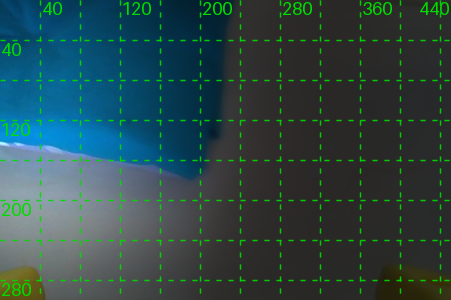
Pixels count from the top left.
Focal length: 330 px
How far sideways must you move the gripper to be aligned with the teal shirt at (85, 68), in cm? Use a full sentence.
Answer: The TCP must translate sideways to align with the teal shirt at (85, 68), by 8.6 centimetres left.
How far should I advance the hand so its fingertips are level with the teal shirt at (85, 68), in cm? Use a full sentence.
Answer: Moving straight along its axis, the tool tip reaches the level of the teal shirt at (85, 68) after 16.8 centimetres.
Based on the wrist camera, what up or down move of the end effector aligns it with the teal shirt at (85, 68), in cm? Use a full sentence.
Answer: The gripper's vertical error to the teal shirt at (85, 68), expressed in its own frame, is 2.9 centimetres up.
